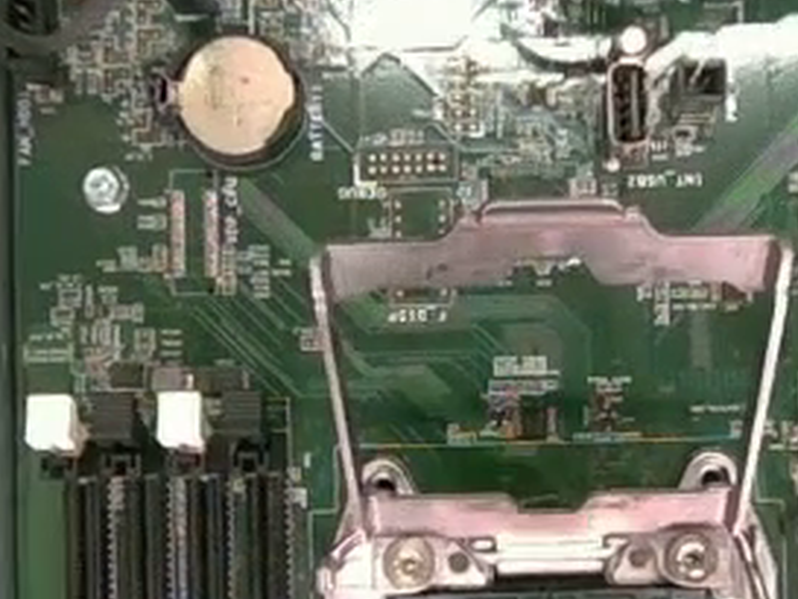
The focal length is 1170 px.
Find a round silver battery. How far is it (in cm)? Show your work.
Location: (241, 103)
Edge pixels: (194, 44), (283, 156)
Size in pixels = sqrt((283 - 194)^2 + (156 - 44)^2) = 143 px
Real size ≈ 2.3 cm
Depth = focal length * real size / size in pixels = 1170 * 2.3 / 143 = 18.8 cm
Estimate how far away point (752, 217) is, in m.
0.20
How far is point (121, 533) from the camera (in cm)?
19.3
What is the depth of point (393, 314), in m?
0.20
